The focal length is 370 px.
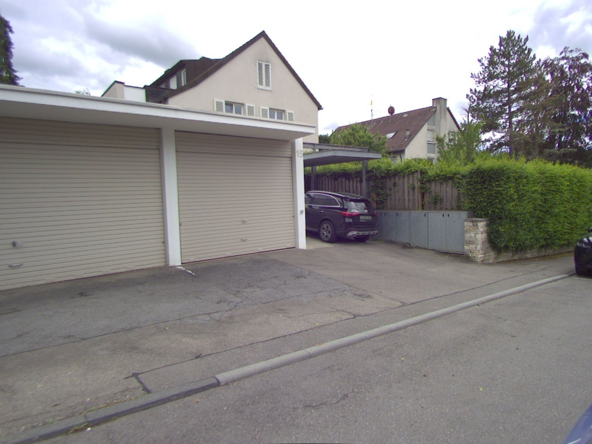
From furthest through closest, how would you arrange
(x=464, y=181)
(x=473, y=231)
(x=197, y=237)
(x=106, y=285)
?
(x=464, y=181) → (x=473, y=231) → (x=197, y=237) → (x=106, y=285)

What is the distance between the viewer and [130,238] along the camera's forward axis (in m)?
8.14

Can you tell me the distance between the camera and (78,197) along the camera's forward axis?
7515 millimetres

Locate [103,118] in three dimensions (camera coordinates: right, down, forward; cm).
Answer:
(-379, -198, 741)

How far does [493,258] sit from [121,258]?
1001 cm

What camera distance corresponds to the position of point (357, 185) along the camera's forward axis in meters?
14.5

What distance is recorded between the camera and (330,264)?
886 centimetres

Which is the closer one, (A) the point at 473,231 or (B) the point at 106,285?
(B) the point at 106,285

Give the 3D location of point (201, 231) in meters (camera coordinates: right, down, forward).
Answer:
(-2.30, 0.23, 9.10)

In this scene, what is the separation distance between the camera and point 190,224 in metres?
8.91

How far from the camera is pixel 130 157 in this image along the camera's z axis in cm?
810

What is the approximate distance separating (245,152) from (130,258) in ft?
12.4

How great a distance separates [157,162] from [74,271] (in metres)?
2.72

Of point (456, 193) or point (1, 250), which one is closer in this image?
point (1, 250)

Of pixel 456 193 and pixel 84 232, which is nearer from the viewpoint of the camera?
pixel 84 232

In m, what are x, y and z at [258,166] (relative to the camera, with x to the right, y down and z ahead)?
(-1.01, -1.45, 10.03)

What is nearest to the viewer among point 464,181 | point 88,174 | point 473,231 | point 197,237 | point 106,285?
point 106,285

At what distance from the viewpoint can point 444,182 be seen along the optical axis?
12202 mm

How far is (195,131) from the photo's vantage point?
892 centimetres

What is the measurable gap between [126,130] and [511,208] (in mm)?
10320

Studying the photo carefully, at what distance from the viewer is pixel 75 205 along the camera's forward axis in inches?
295

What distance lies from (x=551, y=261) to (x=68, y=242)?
42.6 feet

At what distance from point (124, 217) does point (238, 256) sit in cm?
272
